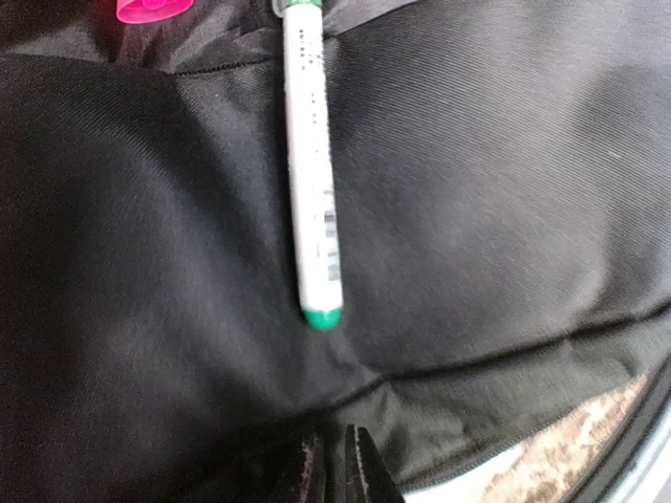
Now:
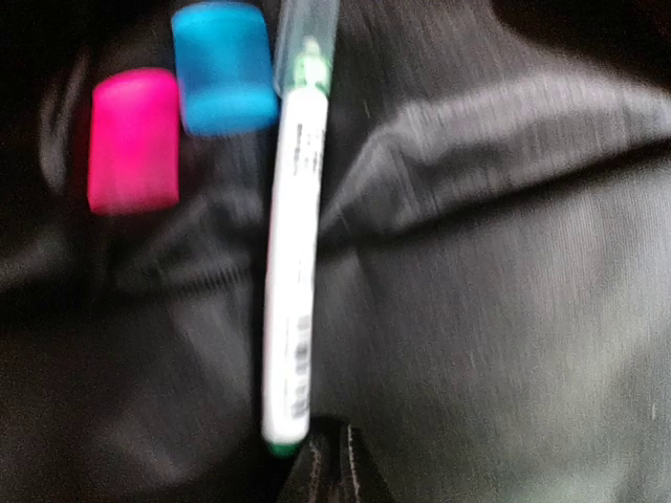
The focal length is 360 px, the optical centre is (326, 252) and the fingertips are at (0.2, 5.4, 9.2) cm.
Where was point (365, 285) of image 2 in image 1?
[345, 59]
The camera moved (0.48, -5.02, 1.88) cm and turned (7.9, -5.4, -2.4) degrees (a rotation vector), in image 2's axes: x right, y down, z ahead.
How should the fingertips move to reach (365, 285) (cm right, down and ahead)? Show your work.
Match in image 1: (345, 59)
Lens distortion: too large to triangulate
Depth ~ 8.9 cm
Right of the camera = (x - centre x) * depth / focal length = (365 - 326) * 8.9 / 360 = 1.0 cm
Down from the camera = (y - centre y) * depth / focal length = (285 - 252) * 8.9 / 360 = 0.8 cm
Offset = (right, down, depth) - fingertips = (1.0, 0.8, 8.9) - (0.2, 5.4, 9.2) = (0.8, -4.6, -0.3) cm
Would the fingertips close on that exact spot? no
